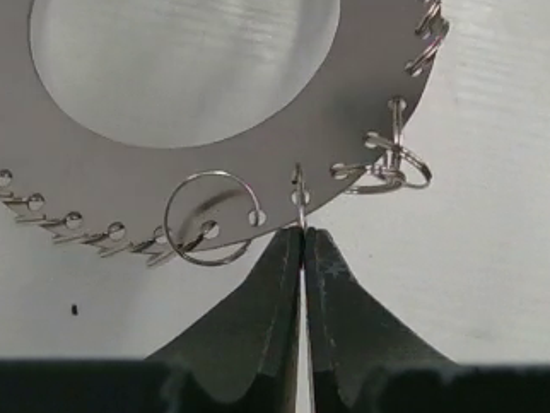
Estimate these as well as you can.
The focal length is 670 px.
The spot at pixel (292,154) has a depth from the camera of 19cm.
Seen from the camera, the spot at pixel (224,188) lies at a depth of 18cm.
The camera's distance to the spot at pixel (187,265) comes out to 24cm.
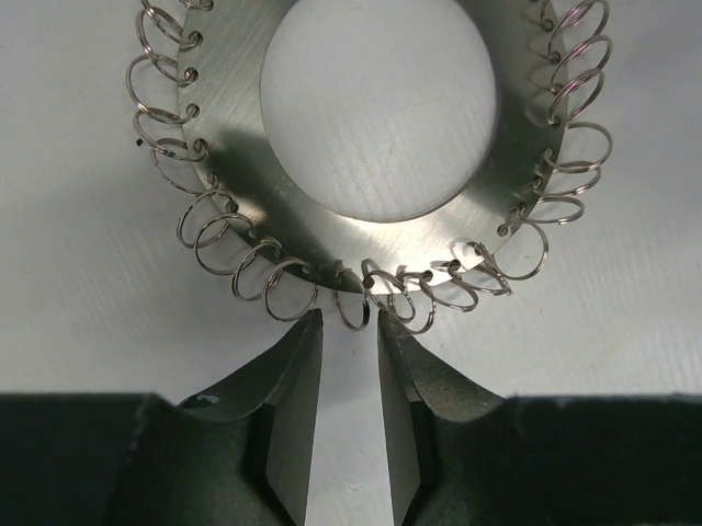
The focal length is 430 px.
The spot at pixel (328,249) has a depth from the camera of 16cm.
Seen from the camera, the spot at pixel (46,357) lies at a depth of 15cm.
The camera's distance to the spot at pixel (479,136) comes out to 16cm.
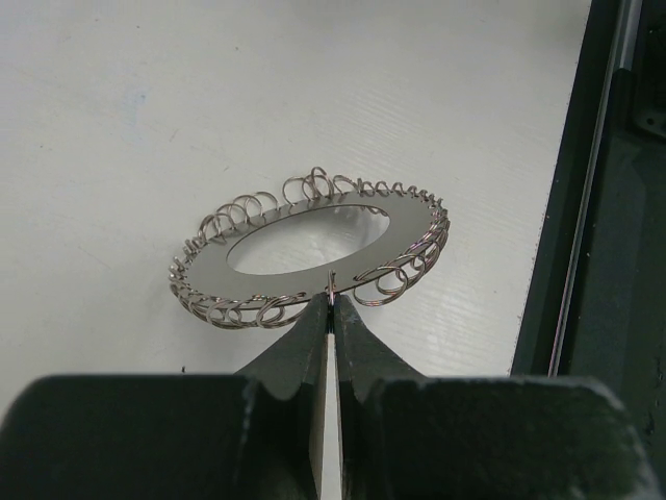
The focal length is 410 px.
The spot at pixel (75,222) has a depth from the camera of 25cm.
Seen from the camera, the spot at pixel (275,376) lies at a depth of 8cm.
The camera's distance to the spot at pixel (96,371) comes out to 23cm.
